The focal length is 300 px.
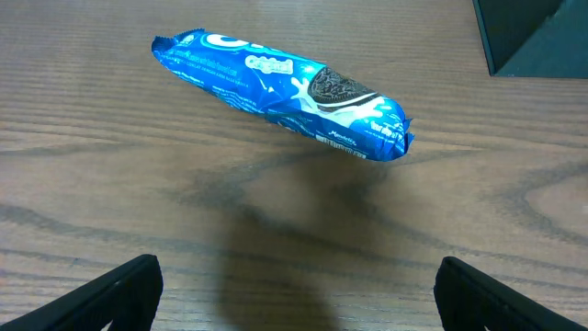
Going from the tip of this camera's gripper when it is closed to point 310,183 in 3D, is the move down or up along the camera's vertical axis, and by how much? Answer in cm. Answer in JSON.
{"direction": "up", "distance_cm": 2.2}

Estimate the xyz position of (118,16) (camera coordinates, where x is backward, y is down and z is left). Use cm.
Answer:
(-26.5, -13.5, 15.9)

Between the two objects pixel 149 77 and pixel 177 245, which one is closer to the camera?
pixel 177 245

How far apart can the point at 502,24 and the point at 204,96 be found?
240 millimetres

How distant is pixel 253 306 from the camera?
18.1 centimetres

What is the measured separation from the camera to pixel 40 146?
8.67 inches

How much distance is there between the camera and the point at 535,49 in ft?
0.685

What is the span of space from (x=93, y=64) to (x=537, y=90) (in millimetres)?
360

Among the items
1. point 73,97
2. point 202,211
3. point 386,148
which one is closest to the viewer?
point 386,148

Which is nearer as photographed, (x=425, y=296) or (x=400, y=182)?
(x=425, y=296)

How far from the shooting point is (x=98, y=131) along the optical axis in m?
0.224

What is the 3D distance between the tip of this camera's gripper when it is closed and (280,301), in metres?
0.100

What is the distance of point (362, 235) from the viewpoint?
0.195 m

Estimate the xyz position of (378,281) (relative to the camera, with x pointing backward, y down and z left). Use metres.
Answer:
(-0.185, 0.072, -0.051)

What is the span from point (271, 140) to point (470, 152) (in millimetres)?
145

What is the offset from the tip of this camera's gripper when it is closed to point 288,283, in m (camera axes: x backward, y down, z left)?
(-0.090, 0.040, 0.004)

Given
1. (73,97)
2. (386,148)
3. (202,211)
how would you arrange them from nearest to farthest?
(386,148) → (202,211) → (73,97)

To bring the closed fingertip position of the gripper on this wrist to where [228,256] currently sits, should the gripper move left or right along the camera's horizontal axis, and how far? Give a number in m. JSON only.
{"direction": "left", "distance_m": 0.043}

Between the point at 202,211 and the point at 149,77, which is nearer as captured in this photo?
the point at 202,211

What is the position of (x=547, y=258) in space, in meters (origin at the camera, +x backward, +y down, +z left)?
(-0.188, 0.059, -0.160)

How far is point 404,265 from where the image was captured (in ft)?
0.618

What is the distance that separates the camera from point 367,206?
7.96 inches

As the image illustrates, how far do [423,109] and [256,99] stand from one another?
12.7 cm

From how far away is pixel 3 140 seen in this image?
0.222 m

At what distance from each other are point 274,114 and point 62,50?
20.2 cm

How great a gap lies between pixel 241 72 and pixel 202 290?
0.141 meters

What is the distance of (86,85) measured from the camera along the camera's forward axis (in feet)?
0.783
